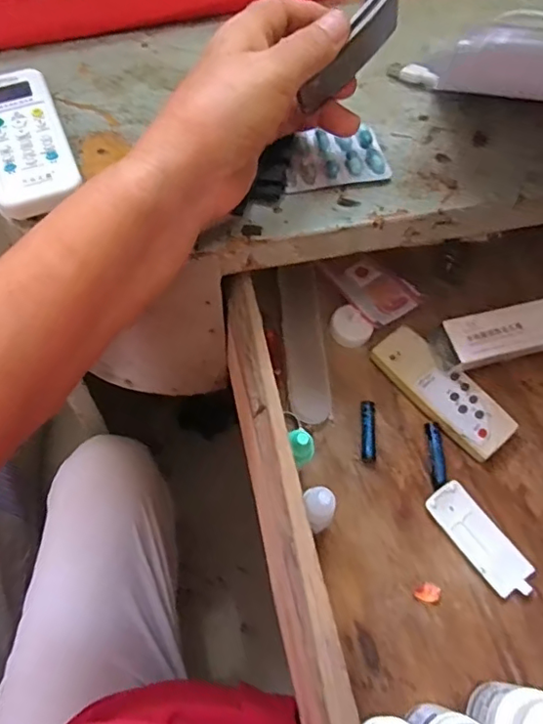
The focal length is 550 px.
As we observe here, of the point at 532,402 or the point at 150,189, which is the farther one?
the point at 532,402

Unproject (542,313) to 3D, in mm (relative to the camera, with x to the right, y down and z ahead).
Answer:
(188, -37, 411)

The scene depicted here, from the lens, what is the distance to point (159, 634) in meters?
0.54

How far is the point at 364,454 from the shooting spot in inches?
15.26

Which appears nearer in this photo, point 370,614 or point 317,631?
point 317,631

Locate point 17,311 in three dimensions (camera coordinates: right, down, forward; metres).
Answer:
(-0.119, -0.024, 0.242)

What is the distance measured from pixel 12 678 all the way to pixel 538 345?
0.53m

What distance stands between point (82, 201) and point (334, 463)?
9.54 inches

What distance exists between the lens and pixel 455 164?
1.135 feet

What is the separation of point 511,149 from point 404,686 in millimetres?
326

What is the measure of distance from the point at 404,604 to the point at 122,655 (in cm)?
29.9

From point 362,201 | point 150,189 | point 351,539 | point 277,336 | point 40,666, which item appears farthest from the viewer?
point 40,666

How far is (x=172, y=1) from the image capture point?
0.39 metres

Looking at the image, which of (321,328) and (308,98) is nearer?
(308,98)

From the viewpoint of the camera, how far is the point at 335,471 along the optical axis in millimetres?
387

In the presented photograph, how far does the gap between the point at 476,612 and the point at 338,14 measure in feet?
1.14

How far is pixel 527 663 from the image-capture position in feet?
1.15

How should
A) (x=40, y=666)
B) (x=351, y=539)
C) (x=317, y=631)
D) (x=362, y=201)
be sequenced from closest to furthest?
(x=317, y=631)
(x=362, y=201)
(x=351, y=539)
(x=40, y=666)

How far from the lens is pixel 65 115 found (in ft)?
1.15

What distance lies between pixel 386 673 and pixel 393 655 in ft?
0.04

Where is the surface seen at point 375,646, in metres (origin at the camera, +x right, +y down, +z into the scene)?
(0.059, 0.166, 0.346)

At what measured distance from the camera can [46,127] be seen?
1.039 feet

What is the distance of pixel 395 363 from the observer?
0.41 metres
